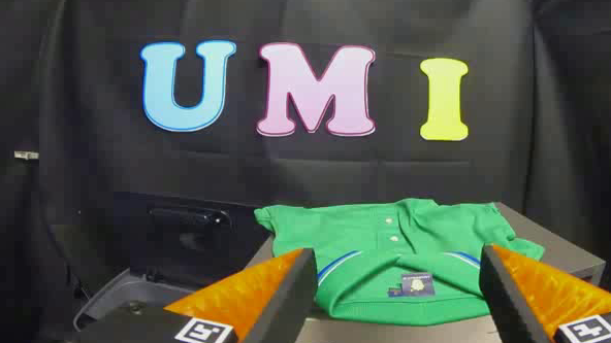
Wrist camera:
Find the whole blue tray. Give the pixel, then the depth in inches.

whole blue tray not visible

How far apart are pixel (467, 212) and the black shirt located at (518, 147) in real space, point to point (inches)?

black shirt not found

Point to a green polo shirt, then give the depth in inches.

(394, 255), 13.5 in

